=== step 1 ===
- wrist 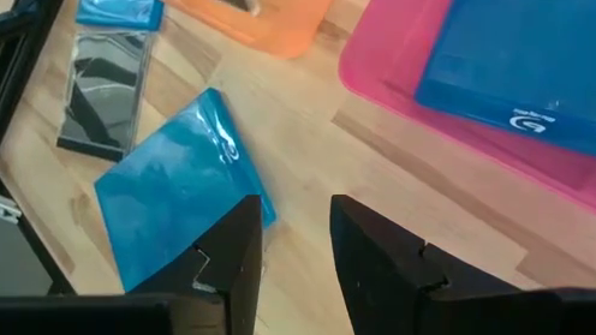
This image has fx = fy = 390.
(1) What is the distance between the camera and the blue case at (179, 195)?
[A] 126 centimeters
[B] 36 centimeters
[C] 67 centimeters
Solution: [B]
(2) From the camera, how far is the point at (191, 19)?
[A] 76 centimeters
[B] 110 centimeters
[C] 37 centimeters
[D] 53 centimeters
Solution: [C]
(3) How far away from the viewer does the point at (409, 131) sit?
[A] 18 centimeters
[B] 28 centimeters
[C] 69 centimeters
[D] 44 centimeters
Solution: [B]
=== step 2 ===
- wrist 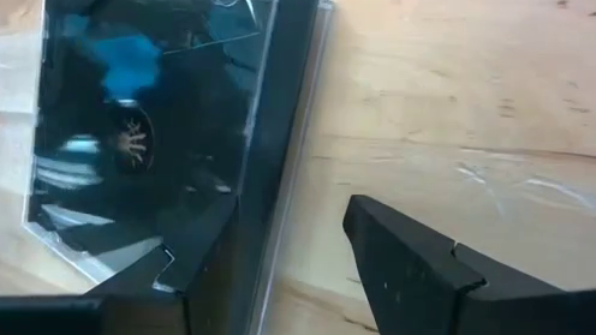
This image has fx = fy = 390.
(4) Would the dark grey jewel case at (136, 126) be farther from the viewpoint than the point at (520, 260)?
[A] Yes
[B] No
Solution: [A]
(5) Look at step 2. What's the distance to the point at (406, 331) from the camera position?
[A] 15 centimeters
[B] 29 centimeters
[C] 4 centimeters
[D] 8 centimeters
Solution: [D]
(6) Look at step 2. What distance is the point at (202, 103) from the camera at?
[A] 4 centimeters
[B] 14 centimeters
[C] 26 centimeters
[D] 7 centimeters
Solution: [B]
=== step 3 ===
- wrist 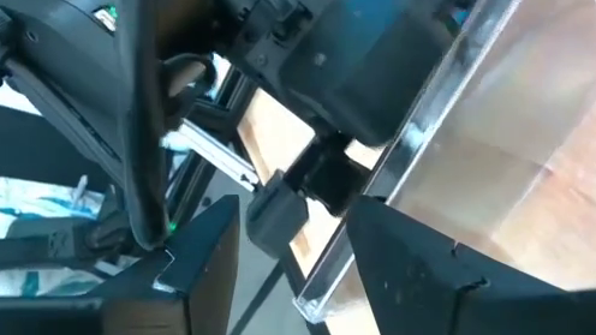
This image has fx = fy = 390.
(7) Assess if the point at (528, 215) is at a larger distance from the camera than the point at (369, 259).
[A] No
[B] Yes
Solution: [B]
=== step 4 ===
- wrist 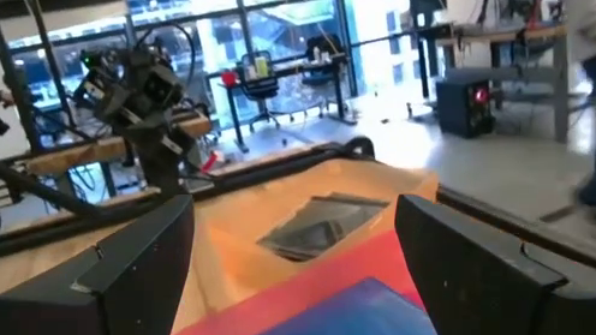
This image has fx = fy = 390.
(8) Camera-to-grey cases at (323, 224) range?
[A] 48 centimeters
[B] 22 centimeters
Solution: [A]
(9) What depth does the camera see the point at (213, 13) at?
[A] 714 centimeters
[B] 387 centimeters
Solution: [B]
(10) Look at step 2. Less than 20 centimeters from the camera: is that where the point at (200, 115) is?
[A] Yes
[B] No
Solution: [A]
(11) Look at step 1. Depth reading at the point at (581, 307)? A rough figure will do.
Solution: 4 centimeters.
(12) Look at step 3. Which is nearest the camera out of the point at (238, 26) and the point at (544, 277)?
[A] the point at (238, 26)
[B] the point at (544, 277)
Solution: [A]
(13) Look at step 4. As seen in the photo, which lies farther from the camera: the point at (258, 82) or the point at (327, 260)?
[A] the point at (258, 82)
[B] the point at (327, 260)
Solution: [A]
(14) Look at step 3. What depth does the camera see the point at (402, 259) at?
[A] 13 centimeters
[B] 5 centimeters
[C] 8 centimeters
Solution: [C]
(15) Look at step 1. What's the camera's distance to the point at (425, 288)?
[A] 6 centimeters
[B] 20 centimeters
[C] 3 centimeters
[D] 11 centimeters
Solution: [A]
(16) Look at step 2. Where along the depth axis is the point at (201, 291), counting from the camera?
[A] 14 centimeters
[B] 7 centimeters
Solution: [B]
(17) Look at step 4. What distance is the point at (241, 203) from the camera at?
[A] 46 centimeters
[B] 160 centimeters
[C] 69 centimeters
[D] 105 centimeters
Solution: [C]
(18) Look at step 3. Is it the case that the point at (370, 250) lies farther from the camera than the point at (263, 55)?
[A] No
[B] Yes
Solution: [A]
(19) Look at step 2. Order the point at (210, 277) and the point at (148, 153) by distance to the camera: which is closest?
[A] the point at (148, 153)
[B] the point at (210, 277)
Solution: [B]
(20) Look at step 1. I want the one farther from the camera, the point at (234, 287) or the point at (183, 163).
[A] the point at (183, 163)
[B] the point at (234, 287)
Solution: [A]
